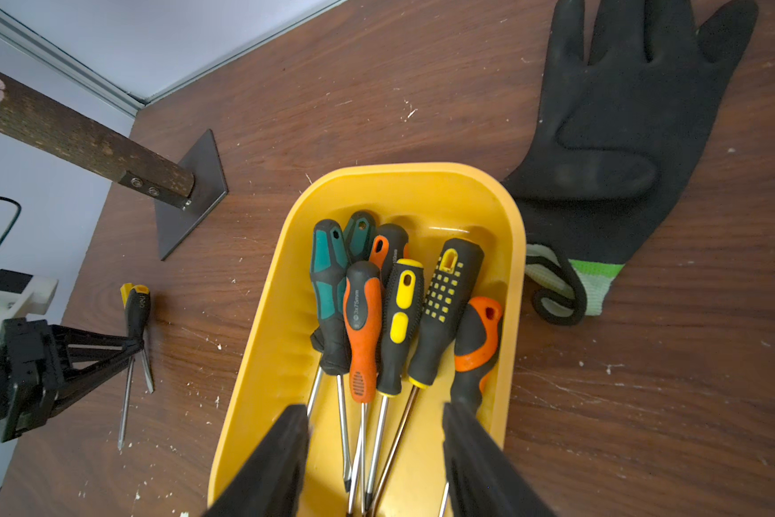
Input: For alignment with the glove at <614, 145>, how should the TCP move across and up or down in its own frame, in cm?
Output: right 15.0 cm / up 6.1 cm
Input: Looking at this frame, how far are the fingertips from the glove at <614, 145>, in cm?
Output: 20.9 cm
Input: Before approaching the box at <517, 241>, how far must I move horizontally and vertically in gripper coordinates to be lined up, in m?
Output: right 0.071 m / up 0.026 m
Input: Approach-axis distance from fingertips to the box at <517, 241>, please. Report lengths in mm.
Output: 74 mm
